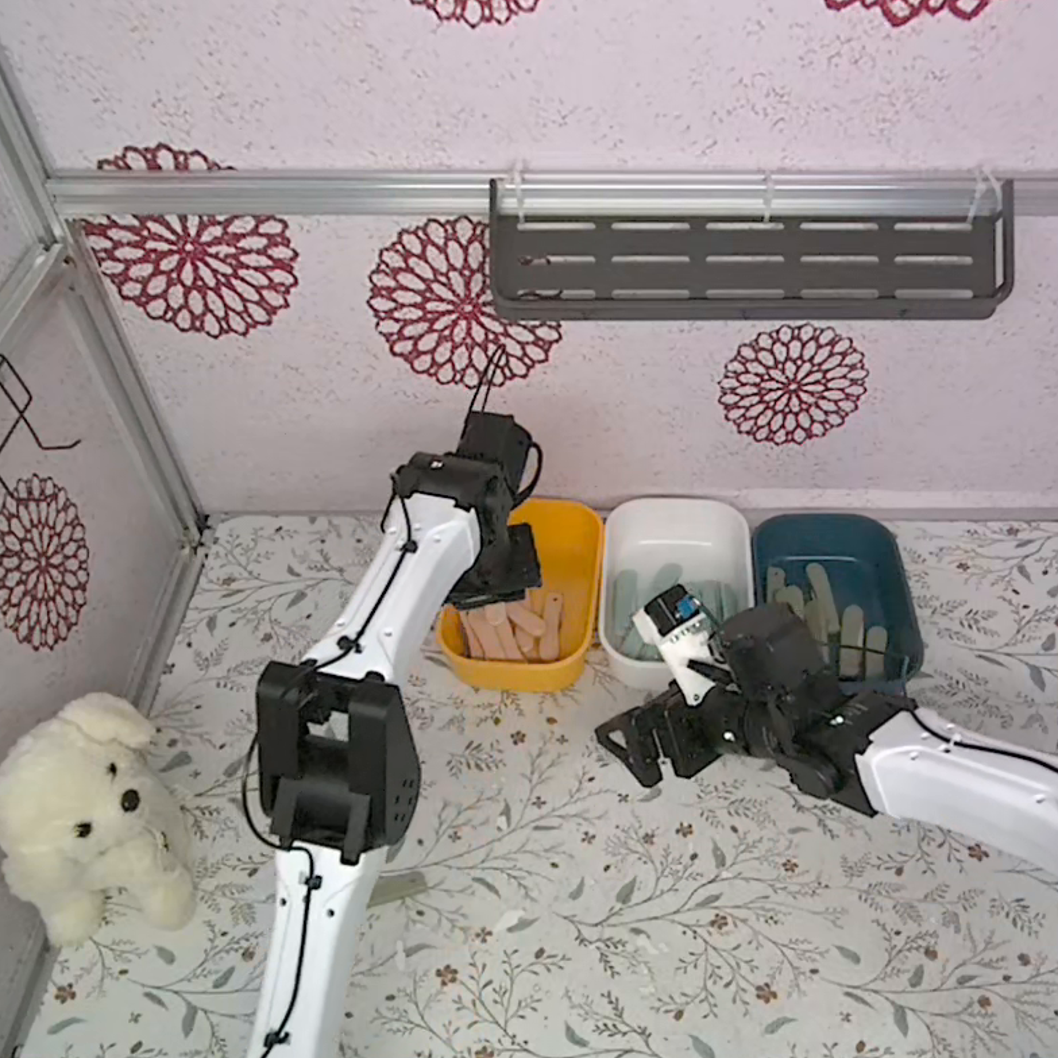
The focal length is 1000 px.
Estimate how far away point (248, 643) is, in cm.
111.9
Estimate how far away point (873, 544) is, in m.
1.147
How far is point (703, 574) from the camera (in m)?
1.185
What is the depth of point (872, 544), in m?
1.149
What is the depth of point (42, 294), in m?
0.908
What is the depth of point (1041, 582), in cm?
117.5
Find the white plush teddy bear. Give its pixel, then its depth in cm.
(85, 814), 78.5 cm
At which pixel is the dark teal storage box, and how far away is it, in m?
(865, 558), 1.163 m
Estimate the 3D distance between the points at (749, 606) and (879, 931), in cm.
35.6
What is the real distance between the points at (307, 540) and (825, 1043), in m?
0.813
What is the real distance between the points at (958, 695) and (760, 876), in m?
0.310
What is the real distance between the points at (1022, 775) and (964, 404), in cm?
70.5
